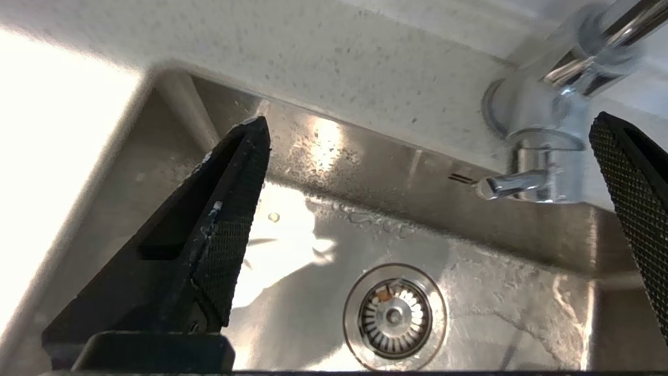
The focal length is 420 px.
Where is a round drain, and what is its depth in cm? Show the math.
Position in the image: (393, 313)
Opposite edges: (344, 317), (445, 317)
Span in the image = 445 − 344 = 101 px
Physical span ≈ 12.3 cm
Depth = focal length × physical span / span in the image = 420 × 12.3 / 101 = 51.1 cm
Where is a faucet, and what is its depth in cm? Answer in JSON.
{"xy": [535, 101], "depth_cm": 28.7}
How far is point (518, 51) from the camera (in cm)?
35.0
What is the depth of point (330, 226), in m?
0.513
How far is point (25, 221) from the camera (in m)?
0.253
